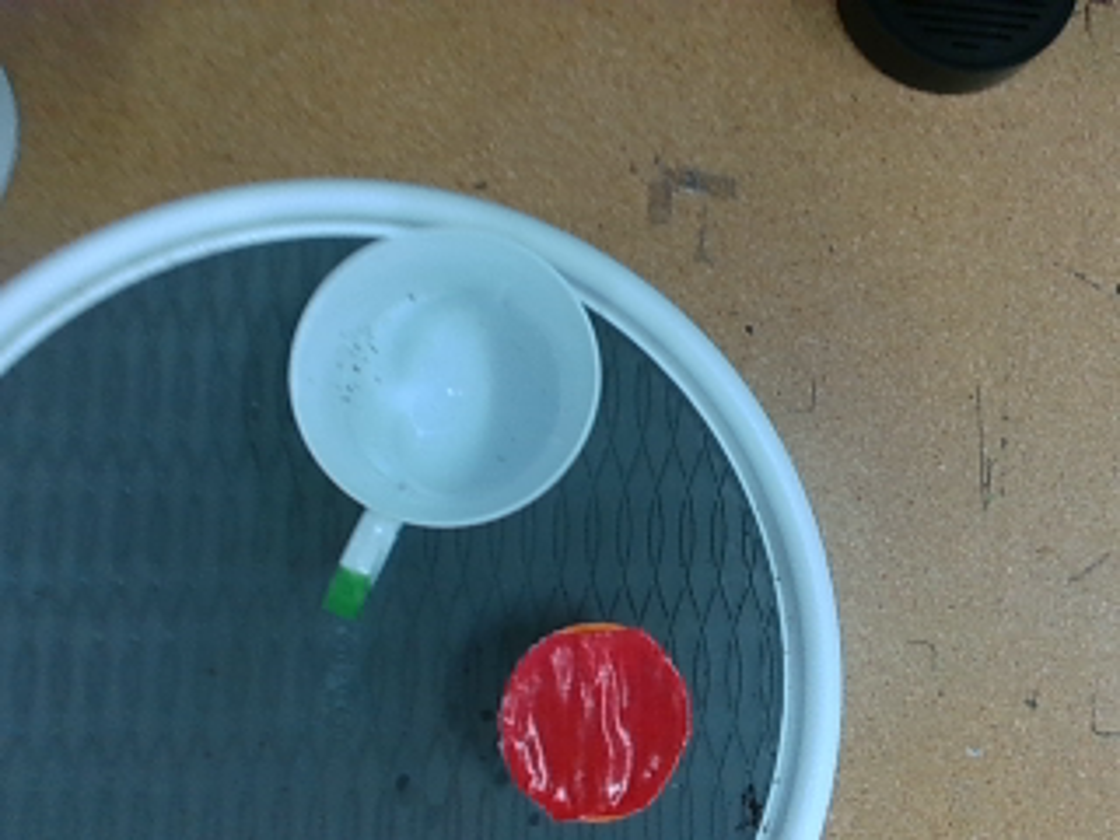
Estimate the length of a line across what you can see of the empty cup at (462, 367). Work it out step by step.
Actual size ≈ 7.3 cm
Endpoints: (308, 446), (582, 306)
Apparent size = √((582 − 308)² + (446 − 306)²) = 308 px
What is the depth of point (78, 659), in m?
0.314
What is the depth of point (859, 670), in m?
0.516
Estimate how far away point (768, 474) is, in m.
0.332
